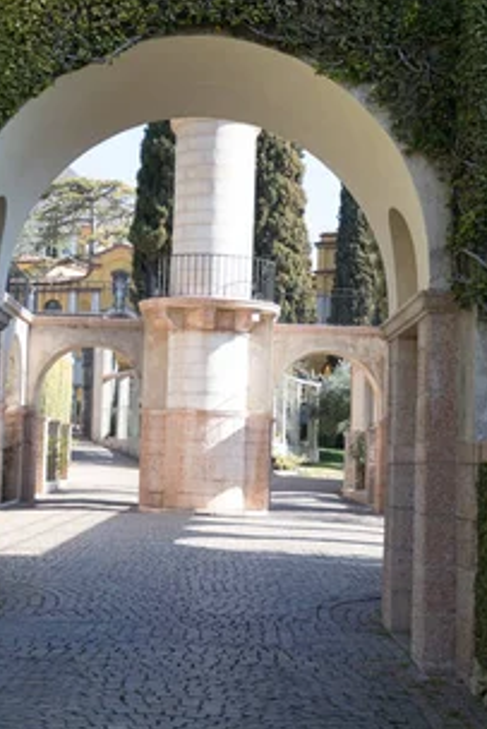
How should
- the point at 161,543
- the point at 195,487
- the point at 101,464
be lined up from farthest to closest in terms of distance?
the point at 101,464 → the point at 195,487 → the point at 161,543

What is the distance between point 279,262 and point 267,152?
3582 millimetres

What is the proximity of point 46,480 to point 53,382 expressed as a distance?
279 cm

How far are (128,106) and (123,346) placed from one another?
18418mm

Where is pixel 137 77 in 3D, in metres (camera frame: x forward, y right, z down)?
(11.57, -0.93, -2.53)

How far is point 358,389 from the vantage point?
1446 inches

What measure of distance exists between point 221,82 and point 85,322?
1928 centimetres

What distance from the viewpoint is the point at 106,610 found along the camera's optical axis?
39.9 feet

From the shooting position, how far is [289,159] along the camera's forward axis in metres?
42.6

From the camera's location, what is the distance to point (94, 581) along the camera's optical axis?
47.2 ft

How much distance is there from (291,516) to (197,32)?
17882mm

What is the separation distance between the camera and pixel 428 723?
7915 mm

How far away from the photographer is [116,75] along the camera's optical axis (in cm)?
1133

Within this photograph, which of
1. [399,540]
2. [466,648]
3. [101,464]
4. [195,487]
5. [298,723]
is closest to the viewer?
[298,723]

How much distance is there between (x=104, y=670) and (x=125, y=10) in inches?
200

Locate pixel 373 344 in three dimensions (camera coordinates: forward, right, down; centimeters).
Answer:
(3210, 314, -50)

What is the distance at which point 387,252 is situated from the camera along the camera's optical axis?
41.2 feet

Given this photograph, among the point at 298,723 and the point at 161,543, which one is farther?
the point at 161,543

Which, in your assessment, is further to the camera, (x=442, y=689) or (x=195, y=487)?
(x=195, y=487)

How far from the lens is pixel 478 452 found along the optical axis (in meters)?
9.36

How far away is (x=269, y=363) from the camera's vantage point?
2818 cm

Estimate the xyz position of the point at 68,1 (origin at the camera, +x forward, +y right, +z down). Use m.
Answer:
(10.37, -1.39, -2.88)

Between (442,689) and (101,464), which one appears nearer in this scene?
(442,689)
